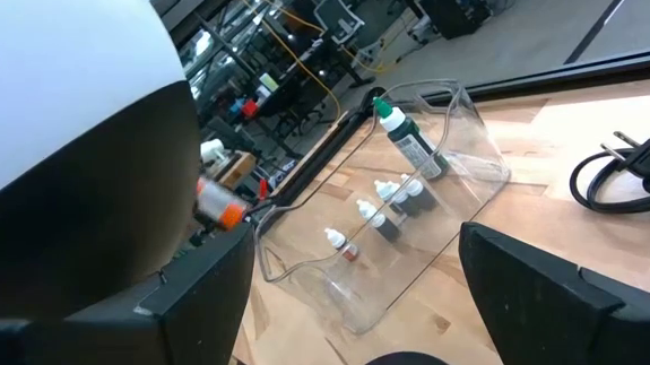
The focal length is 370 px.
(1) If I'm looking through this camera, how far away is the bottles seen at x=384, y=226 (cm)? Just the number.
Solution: 34.6
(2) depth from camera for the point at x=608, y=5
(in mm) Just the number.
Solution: 2039
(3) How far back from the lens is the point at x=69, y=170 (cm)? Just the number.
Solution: 8.9
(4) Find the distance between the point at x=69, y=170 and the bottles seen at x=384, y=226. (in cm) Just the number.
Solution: 28.6
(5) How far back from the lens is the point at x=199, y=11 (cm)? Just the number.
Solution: 406.4
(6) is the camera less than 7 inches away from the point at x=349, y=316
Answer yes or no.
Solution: No
